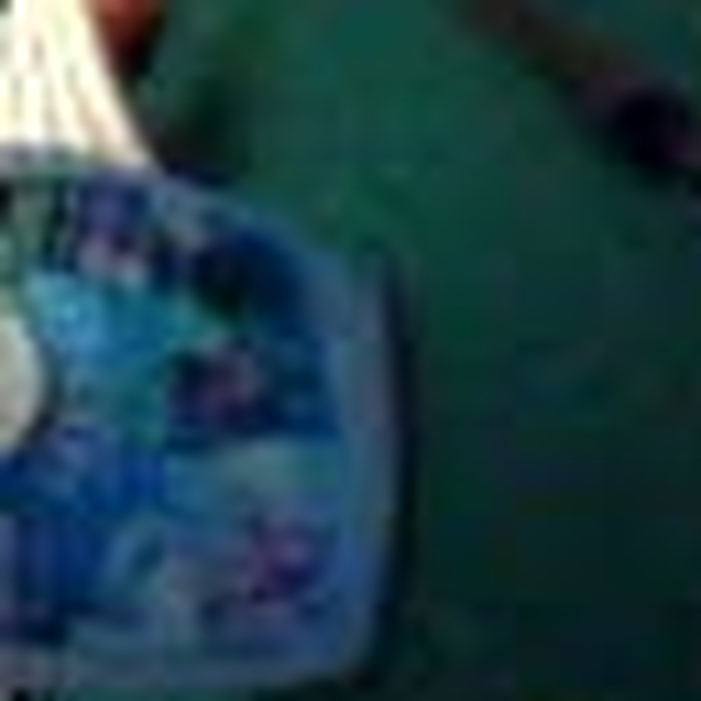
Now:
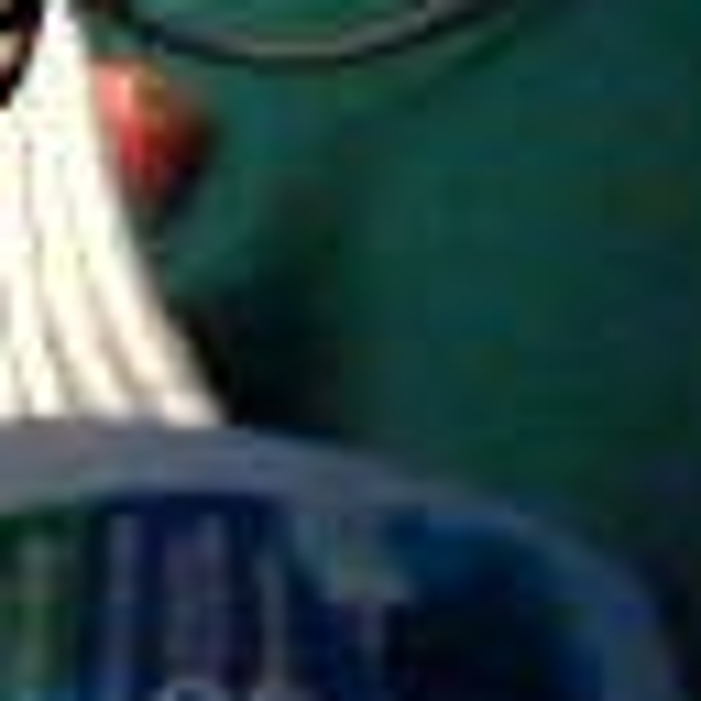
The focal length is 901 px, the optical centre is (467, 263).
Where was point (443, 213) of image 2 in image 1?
[309, 45]
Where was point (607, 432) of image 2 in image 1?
[378, 156]
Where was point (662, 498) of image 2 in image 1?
[400, 186]
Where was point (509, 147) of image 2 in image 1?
out of view
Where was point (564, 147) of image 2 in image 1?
out of view
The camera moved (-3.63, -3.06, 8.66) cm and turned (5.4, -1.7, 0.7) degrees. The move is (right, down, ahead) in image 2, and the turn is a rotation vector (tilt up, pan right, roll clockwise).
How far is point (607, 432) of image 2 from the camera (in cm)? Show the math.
In image 1: (378, 156)
Lens distortion: small
With the camera's turn undone = (378, 156) rotated by (-5.4, 1.7, -0.7) degrees = (405, 242)
Disparity in x = 405 - 607 = -202 px
Pixels from centre = 405 - 467 = -62 px
Depth = (focal length · move right - pixels from centre · move ahead) / disparity = (901 · (-3.63) - (-62) · 8.66) / (-202) = (-3270.63 - (-536.92)) / (-202) = -2733.71 / (-202) = 13.5 cm
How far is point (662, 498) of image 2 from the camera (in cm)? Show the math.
In image 1: (400, 186)
Lens distortion: too large to triangulate
Depth by eye ≈ 12.0 cm
